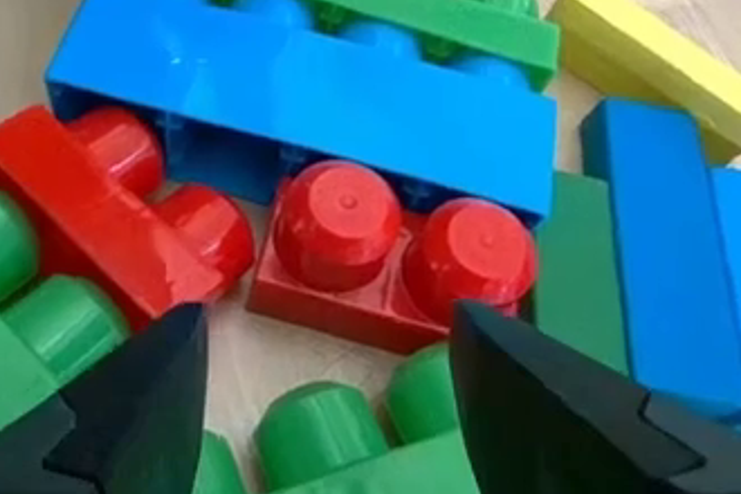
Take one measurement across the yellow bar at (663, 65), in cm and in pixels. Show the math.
Actual size ≈ 2.3 cm
Edges: (641, 99), (684, 34)
Apparent size = √((684 - 641)² + (99 - 34)²) = 78 px
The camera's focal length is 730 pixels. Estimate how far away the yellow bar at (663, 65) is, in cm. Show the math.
Depth = focal length · actual size / apparent size = 730 · 2.3 / 78 = 21.5 cm
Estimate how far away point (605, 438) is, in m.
0.066
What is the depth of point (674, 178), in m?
0.205
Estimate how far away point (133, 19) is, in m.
0.188
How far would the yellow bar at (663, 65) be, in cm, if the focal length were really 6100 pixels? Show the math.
Depth = focal length · actual size / apparent size = 6100 · 2.3 / 78 = 179.9 cm
